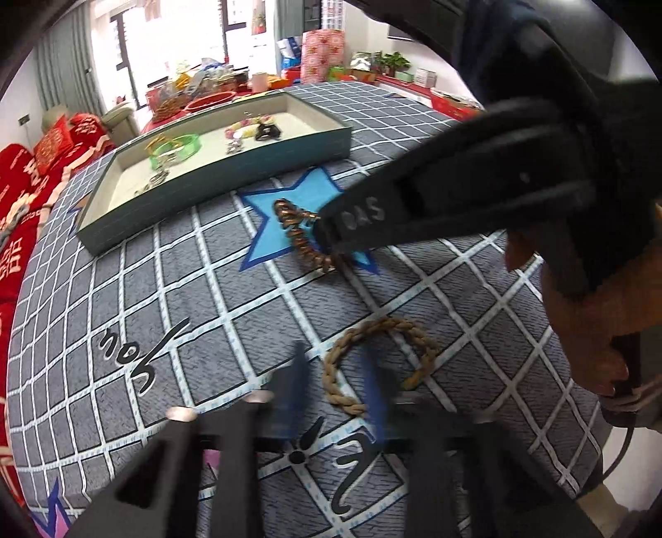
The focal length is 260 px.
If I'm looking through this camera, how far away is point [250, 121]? 11.8 in
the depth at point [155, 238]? 6.9 in
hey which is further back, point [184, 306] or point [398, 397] point [184, 306]
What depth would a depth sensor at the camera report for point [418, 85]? 63.0 in
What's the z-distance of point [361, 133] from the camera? 11.1 in
